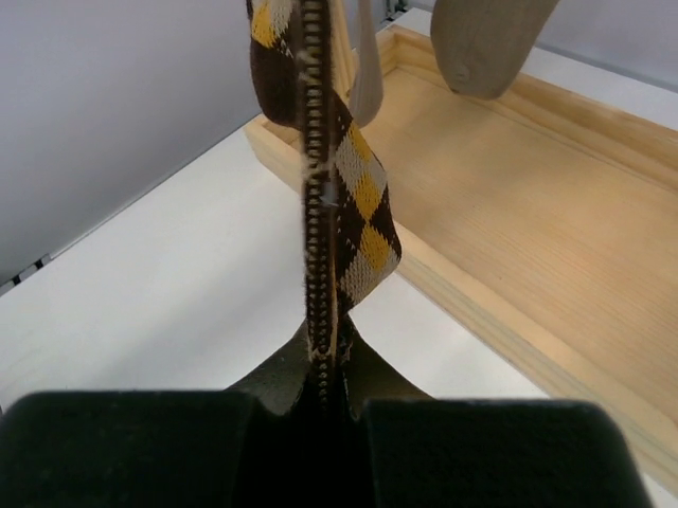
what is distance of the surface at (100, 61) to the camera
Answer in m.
0.456 meters
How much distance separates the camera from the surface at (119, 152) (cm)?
52.4 centimeters
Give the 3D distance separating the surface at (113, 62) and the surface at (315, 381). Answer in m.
0.517 meters
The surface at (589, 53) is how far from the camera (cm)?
50.2 centimeters
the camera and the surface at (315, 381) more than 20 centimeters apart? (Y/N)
N
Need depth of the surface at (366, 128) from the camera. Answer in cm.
48.7 centimeters
